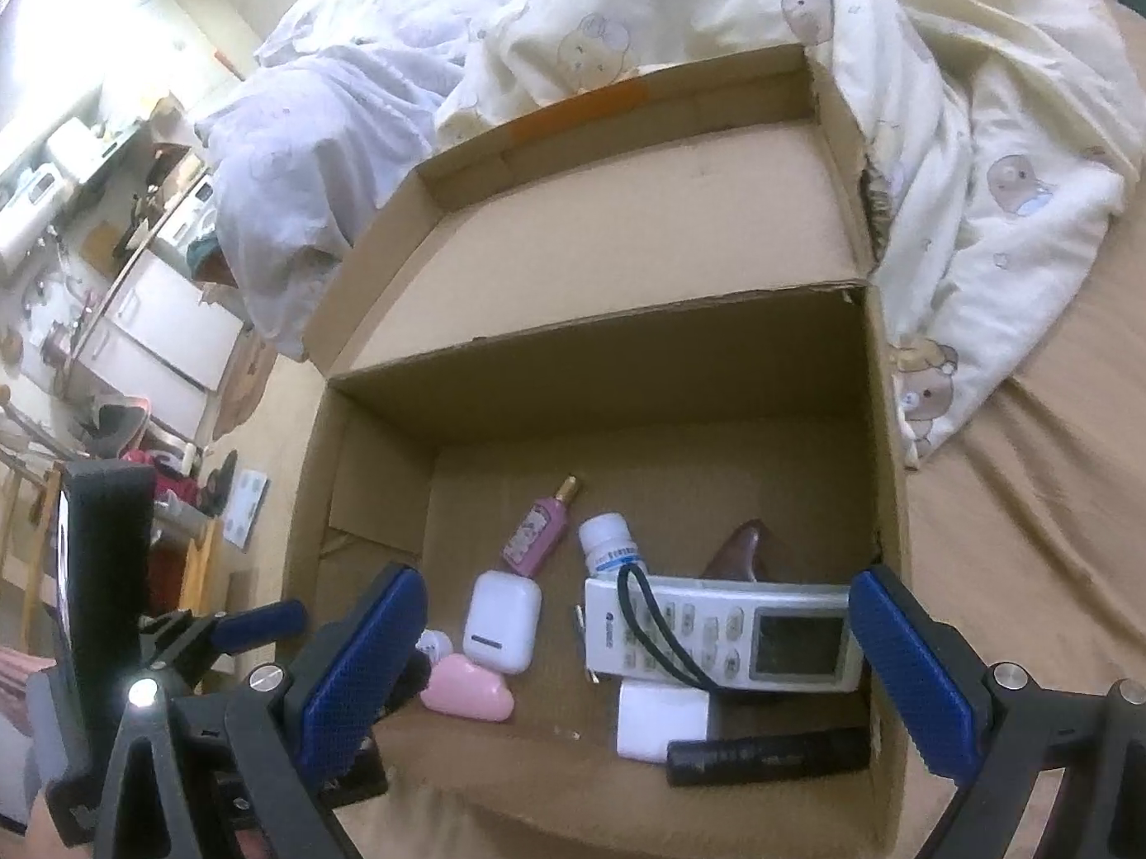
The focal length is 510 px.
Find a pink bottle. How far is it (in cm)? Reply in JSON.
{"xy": [542, 529], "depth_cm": 26.6}
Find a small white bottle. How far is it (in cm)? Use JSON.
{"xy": [606, 540], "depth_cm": 24.0}
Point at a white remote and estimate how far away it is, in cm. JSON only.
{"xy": [758, 637], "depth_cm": 19.0}
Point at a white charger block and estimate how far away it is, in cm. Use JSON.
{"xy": [656, 715], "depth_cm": 19.6}
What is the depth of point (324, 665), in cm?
6.6
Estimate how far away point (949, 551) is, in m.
0.203
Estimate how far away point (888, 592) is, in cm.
9.1
